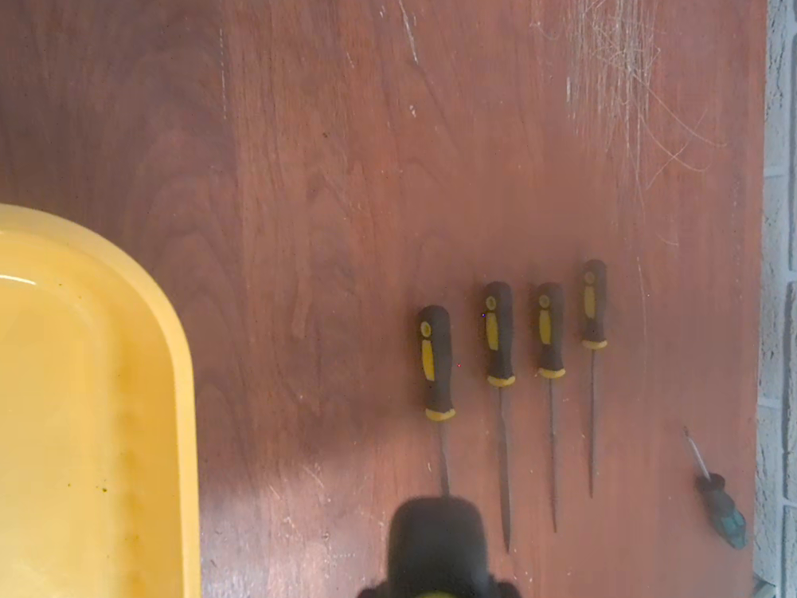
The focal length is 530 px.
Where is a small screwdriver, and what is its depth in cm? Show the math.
Location: (549, 295)
Edges: (549, 282), (554, 531)
Span in the image = √((554 - 549)² + (531 - 282)²) = 249 px
Actual span ≈ 17.4 cm
Depth = focal length · actual span / span in the image = 530 · 17.4 / 249 = 37.0 cm
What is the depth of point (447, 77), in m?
0.315
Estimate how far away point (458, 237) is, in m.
0.326
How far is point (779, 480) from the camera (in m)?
0.663
